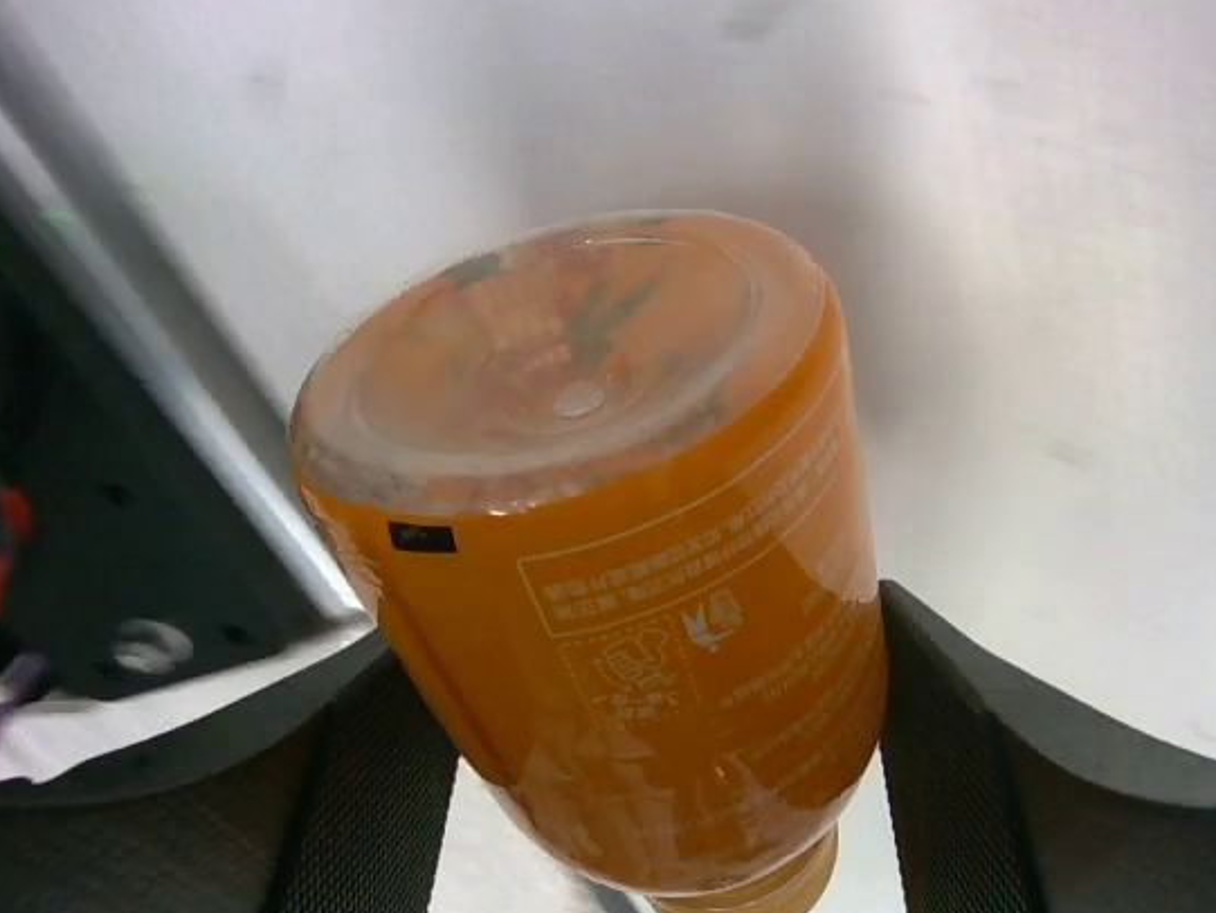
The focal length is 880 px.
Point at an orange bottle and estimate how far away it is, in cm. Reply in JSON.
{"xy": [632, 610], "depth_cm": 8.4}
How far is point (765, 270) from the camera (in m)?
0.10
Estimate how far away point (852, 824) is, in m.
0.23
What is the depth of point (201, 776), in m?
0.07
